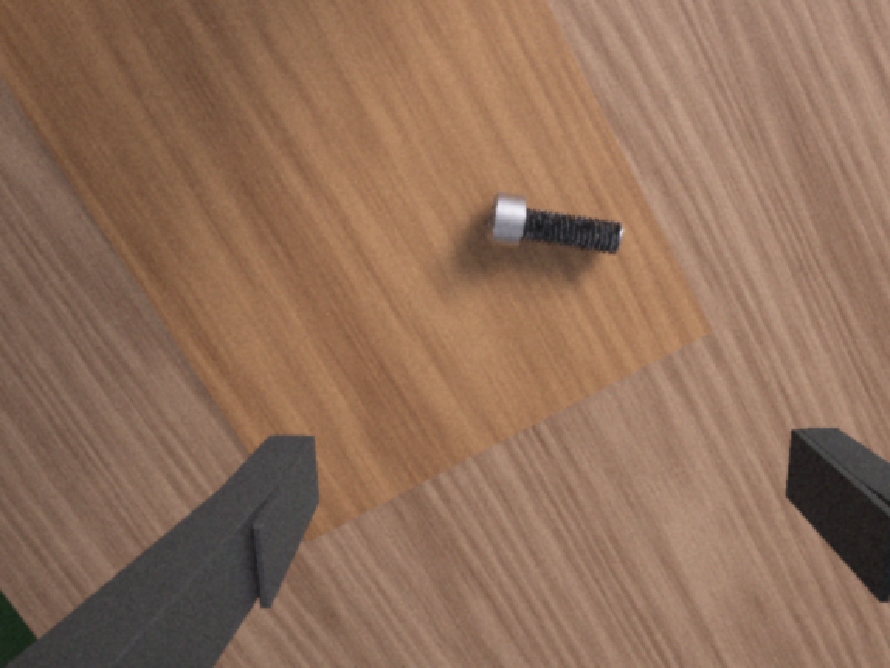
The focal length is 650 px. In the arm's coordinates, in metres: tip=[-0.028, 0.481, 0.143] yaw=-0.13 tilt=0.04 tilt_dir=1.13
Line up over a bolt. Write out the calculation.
Bolt: pixel (548, 227)
Where the gripper would land: (510, 314)
Gap right in the picture ≈ 0.016 m
Gap up in the picture ≈ 0.043 m
Picture right, in the arm's axes = (cos(yaw), sin(yaw)) = (cos(-0.13), sin(-0.13)) = (0.992, -0.130)
Picture up, in the arm's axes = (-sin(yaw), cos(yaw)) = (0.130, 0.992)
Move = gap right * picture right + gap up * picture up = 0.016 * (0.992, -0.130) + 0.043 * (0.130, 0.992) = (0.021, 0.041) m
Target = tip + move = (-0.028, 0.481) + (0.021, 0.041) = (-0.007, 0.522) m
Distance to move = sqrt(0.021^2 + 0.041^2) = 0.046 m
Lined up before moving (within 0.02 m)? 0.046 >= 0.02, so no
